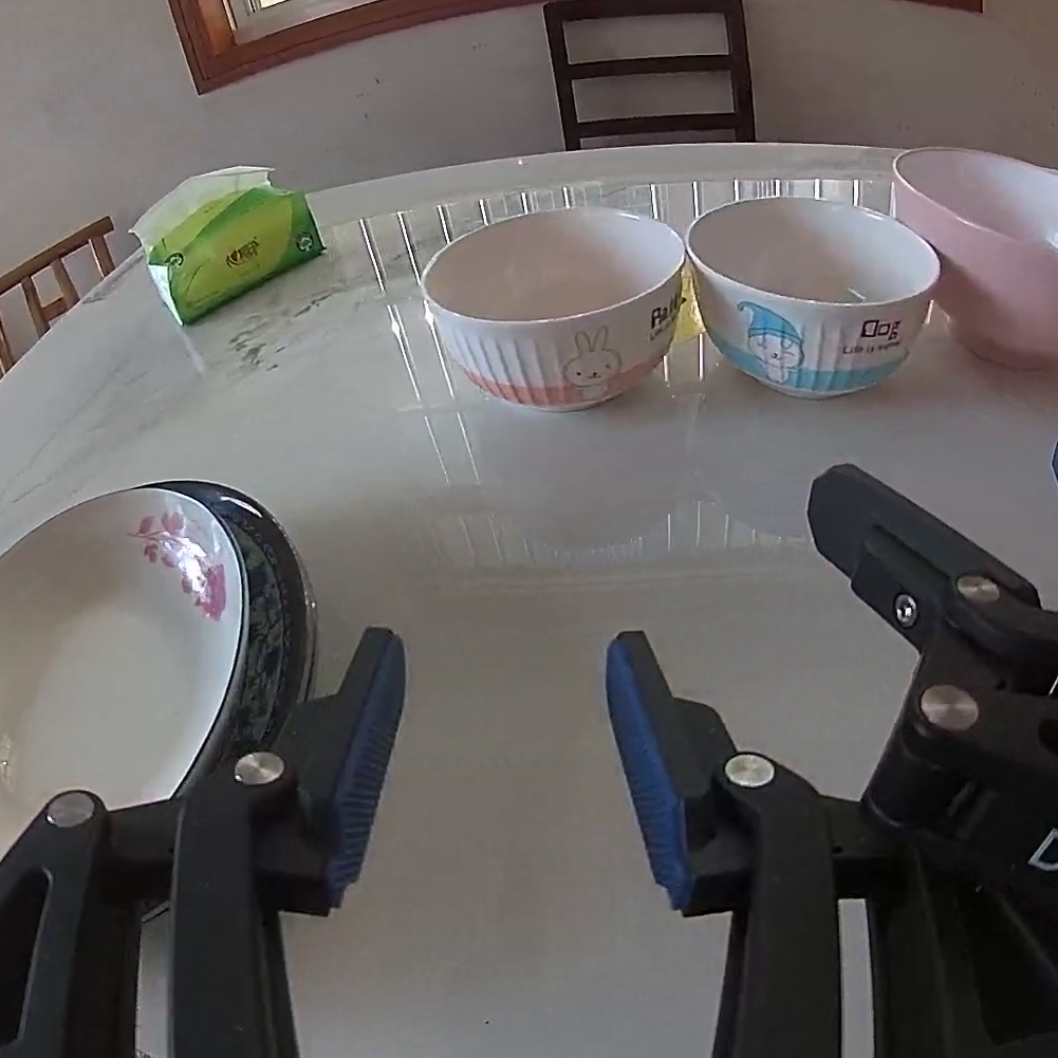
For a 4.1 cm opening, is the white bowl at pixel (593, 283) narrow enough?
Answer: No
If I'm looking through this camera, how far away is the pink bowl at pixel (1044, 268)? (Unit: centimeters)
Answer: 18 cm
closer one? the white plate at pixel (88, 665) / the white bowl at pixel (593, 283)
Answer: The white plate
